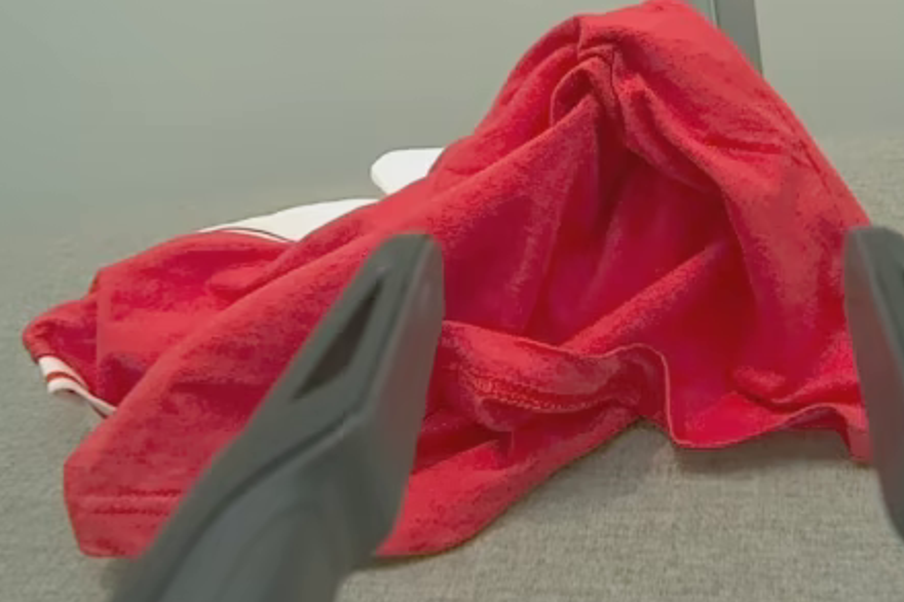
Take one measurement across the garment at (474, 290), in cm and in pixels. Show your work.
Actual span: about 26.3 cm
Edge pixels: (54, 385), (860, 204)
Span in pixels = sqrt((860 - 54)^2 + (385 - 204)^2) = 826 px
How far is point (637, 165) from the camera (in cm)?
29.3
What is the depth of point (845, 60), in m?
0.780
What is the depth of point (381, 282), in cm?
10.0
